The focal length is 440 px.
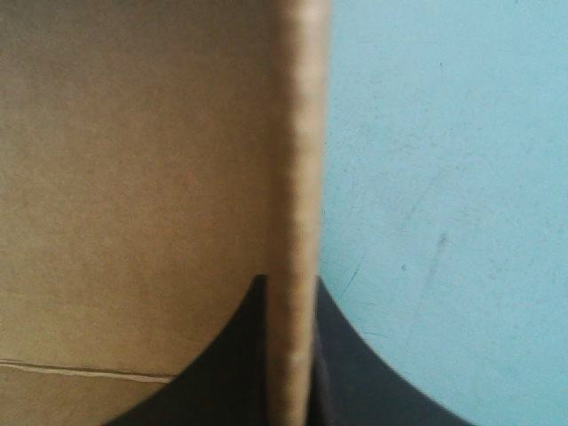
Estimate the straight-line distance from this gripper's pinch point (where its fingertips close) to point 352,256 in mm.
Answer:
228

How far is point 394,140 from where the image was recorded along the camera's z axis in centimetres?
35.8

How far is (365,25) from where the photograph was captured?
37.6cm

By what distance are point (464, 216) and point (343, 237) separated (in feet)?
0.313

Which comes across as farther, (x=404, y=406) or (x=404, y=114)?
(x=404, y=114)

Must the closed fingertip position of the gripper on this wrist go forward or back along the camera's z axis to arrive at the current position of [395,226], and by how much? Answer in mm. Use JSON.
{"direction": "forward", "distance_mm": 223}

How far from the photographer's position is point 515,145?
1.161 feet

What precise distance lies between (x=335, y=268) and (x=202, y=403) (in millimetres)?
284

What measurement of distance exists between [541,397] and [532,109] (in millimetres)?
220

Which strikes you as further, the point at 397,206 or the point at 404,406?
the point at 397,206

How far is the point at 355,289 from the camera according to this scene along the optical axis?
33.8 centimetres

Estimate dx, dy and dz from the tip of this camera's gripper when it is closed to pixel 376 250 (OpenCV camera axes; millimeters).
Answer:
(72, 13, 221)

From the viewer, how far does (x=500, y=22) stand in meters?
0.372

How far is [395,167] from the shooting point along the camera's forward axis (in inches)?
13.94

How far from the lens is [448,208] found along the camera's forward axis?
0.347 metres

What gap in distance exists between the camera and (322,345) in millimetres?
84

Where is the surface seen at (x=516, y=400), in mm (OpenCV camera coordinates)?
(170, 151, 321)

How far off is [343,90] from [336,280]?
15.7cm

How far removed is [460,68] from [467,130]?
0.053 metres

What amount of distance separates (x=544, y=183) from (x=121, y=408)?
333 millimetres

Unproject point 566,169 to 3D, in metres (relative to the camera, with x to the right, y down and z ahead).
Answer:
(0.224, -0.018, 0.349)

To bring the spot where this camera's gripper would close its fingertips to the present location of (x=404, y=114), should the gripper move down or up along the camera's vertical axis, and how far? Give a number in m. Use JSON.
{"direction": "up", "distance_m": 0.097}

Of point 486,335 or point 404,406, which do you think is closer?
point 404,406

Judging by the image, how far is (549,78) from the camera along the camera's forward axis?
1.190 ft

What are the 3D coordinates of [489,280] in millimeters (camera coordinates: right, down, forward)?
(157, 67, 336)
